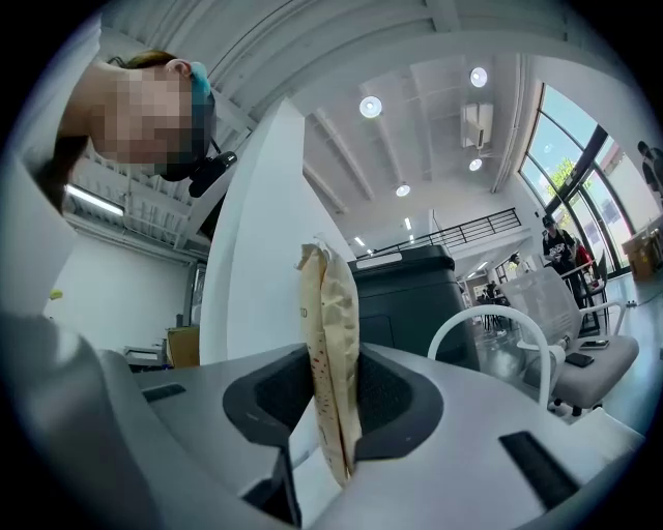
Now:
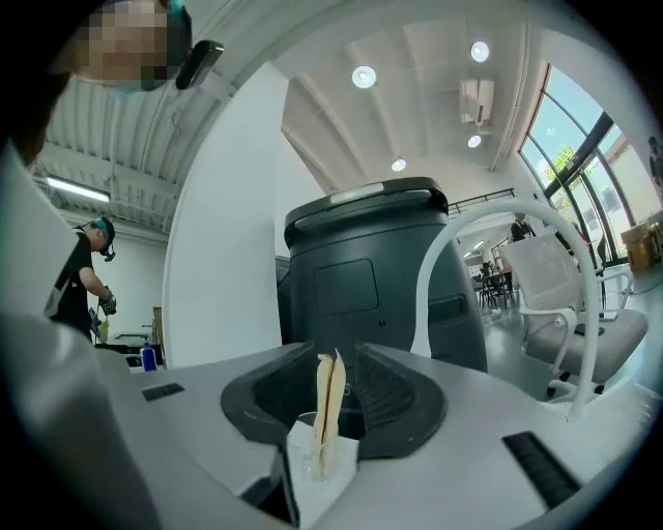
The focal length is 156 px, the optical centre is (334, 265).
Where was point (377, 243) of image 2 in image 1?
[394, 300]
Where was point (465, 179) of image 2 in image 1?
[468, 202]
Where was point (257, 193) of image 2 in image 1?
[288, 250]
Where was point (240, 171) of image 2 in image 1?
[274, 230]
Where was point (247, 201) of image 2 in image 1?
[281, 260]
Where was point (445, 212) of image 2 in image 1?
[452, 269]
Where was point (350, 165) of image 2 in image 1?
[356, 190]
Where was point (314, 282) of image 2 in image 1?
hidden
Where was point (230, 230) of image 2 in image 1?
[270, 291]
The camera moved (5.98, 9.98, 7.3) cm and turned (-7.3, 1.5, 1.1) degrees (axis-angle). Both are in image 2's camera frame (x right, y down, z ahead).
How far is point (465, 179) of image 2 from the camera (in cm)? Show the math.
Same point in image 1: (468, 202)
Lens distortion: too large to triangulate
Depth by eye ≈ 406.1 cm
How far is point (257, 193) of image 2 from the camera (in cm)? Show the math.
Same point in image 1: (288, 250)
Lens distortion: too large to triangulate
Depth by eye ≈ 39.5 cm
